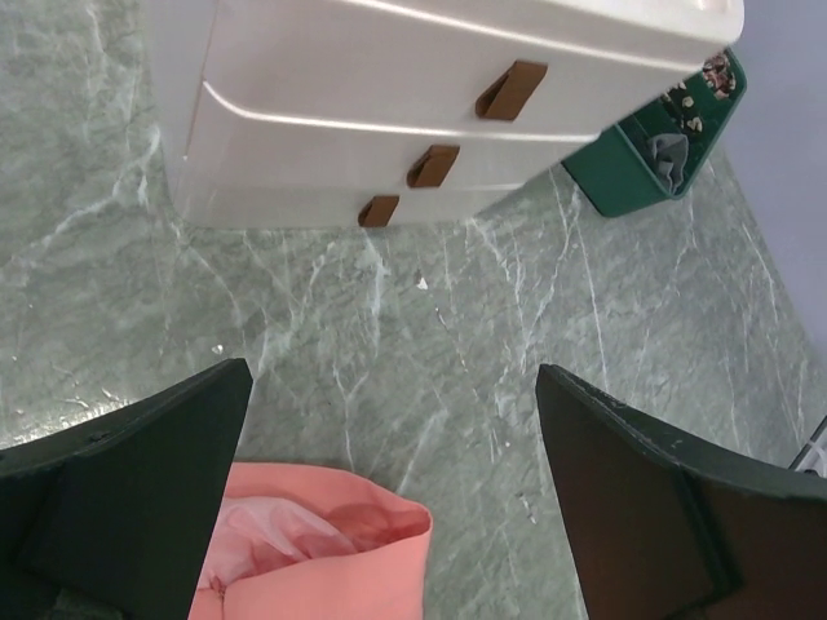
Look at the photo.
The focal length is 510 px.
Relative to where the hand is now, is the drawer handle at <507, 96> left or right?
right
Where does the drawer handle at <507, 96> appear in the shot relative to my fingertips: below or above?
above
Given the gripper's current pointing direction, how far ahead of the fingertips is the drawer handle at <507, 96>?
15.9 centimetres
